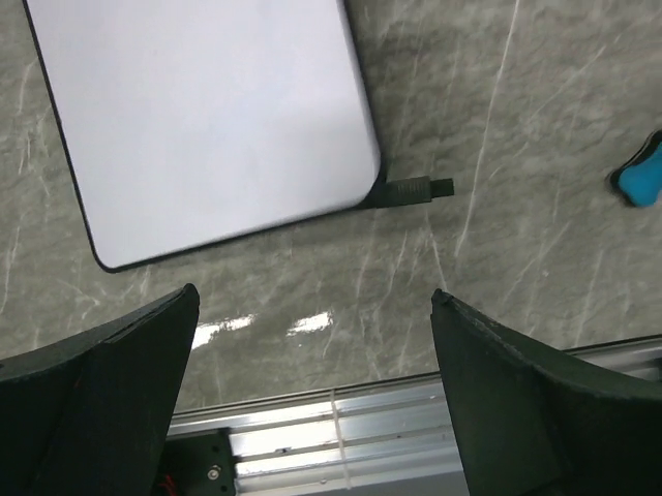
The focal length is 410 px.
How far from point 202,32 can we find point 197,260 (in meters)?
0.194

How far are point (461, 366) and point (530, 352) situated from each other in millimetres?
29

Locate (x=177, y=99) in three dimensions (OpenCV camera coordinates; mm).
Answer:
(-106, -105, 279)

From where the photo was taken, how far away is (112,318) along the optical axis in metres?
0.384

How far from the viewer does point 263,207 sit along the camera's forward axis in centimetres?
26.9

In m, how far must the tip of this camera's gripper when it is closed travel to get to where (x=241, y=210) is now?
0.144

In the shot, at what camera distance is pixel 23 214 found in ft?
1.243

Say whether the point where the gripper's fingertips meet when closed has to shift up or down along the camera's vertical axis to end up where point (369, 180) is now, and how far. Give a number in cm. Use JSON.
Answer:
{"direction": "up", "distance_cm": 6.3}

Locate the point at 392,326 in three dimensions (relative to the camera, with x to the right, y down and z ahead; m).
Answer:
(0.058, 0.070, 0.376)

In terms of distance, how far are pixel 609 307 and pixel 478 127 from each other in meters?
0.205

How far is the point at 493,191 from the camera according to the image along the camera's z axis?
0.364 meters

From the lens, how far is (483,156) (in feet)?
1.190

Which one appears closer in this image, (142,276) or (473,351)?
(473,351)

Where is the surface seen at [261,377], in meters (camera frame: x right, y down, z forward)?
(-0.065, 0.121, 0.383)

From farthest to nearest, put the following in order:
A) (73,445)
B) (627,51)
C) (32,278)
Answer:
(32,278)
(627,51)
(73,445)

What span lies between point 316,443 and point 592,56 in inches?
17.08

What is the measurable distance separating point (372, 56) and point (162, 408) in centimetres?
33.8

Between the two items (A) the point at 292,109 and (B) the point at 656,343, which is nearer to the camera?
(A) the point at 292,109

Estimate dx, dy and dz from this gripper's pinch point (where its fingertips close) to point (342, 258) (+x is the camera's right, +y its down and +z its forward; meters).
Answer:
(0.018, -0.010, 0.224)

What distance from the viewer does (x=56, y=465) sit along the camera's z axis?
73 mm

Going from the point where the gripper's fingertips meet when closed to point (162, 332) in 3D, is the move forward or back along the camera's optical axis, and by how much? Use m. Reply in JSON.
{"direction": "back", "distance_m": 0.032}

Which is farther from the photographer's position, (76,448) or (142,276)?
(142,276)

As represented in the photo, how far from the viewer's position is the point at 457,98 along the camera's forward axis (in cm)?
36.0

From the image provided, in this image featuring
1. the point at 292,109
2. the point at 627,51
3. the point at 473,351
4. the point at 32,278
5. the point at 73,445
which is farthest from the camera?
the point at 32,278

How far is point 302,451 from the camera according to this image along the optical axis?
0.386m

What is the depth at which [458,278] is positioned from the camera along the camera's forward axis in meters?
0.371

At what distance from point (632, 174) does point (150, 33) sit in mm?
396
